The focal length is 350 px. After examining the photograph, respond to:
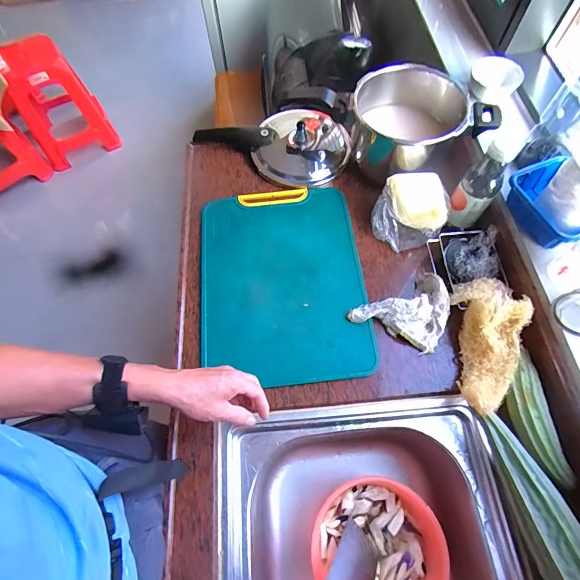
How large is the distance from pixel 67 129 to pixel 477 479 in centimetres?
255.5

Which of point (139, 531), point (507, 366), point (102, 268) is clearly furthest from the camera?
point (102, 268)

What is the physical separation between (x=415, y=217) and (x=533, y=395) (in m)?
0.335

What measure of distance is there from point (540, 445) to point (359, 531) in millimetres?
336

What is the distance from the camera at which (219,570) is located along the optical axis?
0.483 metres

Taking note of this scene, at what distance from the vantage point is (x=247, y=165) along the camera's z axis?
0.799 metres

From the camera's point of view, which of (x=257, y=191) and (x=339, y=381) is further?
(x=257, y=191)

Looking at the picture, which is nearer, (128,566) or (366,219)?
(128,566)

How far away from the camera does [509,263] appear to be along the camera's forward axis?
617 mm

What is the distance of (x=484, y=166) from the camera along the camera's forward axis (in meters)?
0.567

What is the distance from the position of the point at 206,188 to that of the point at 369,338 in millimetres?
486

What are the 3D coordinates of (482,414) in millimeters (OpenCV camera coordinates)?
(273, 177, 502)

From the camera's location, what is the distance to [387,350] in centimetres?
60.1

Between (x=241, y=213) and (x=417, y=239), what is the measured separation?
35.4 centimetres

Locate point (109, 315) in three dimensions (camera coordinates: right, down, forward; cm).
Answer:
(-109.5, 15.2, 214.0)

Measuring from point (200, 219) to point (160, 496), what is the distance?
504mm

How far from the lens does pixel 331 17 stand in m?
1.203

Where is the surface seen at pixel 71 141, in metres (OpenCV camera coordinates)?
(-1.097, -0.745, 1.772)

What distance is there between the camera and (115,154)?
1818 millimetres

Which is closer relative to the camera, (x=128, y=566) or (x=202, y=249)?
(x=128, y=566)

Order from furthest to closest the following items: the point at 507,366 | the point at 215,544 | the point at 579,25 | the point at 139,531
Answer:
the point at 579,25
the point at 507,366
the point at 215,544
the point at 139,531

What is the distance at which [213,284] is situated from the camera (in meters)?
0.681

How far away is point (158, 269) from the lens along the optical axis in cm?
207.6
